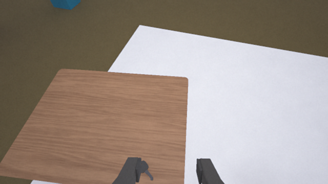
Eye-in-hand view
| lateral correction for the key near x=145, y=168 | left |
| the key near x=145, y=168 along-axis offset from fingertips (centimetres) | 16.4 |
